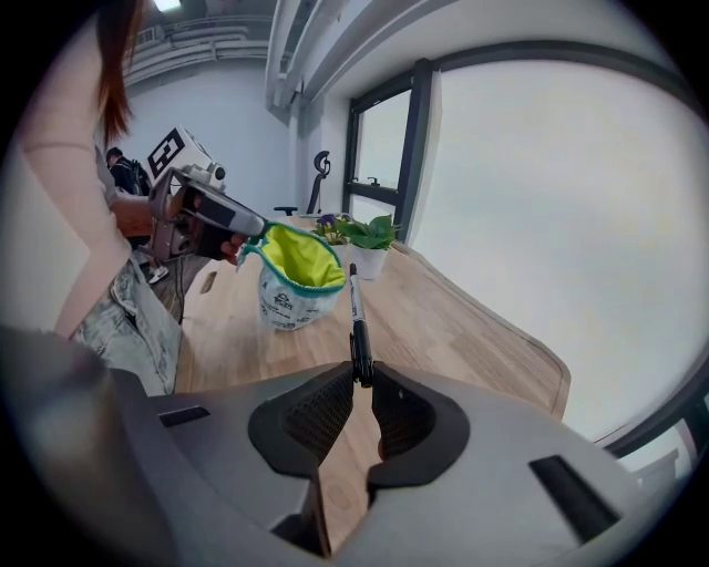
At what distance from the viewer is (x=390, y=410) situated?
0.265 feet

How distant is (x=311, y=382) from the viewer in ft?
0.25

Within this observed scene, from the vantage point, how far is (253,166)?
1797 millimetres

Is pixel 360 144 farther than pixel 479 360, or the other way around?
pixel 360 144

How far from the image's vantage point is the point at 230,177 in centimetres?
171.9

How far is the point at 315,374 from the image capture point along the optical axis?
0.279 feet

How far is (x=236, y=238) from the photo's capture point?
17.2 cm

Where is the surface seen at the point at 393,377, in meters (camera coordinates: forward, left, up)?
(0.086, -0.018, -0.054)

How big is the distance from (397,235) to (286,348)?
1.00 meters

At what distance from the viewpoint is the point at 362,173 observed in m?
1.48

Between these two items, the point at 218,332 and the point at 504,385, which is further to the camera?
the point at 218,332

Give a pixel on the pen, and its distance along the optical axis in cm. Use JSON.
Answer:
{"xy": [357, 321], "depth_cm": 12.7}

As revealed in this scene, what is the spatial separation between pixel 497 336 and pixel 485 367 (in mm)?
109

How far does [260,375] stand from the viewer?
0.707ft

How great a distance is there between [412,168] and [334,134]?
3.467 ft

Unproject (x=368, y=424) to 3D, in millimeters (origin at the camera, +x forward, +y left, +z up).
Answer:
(179, -8, -187)

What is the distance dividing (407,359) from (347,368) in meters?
0.21

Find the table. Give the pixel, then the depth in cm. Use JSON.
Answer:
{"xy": [443, 321], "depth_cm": 34.9}

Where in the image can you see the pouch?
(290, 284)

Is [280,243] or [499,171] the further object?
[499,171]
